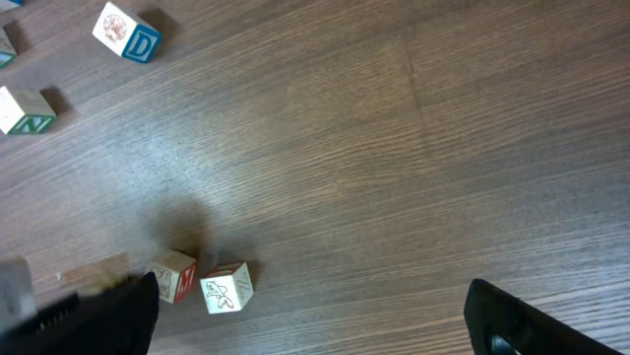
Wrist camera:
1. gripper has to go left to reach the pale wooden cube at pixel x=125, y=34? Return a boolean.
true
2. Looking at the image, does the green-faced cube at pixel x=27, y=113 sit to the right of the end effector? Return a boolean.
false
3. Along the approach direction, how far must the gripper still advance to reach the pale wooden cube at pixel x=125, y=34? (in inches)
7.7 inches
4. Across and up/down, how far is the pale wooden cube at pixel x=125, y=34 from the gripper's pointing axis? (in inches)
5.7 inches to the left; 2.8 inches up
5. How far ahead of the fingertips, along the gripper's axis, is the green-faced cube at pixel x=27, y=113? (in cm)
19.7 centimeters
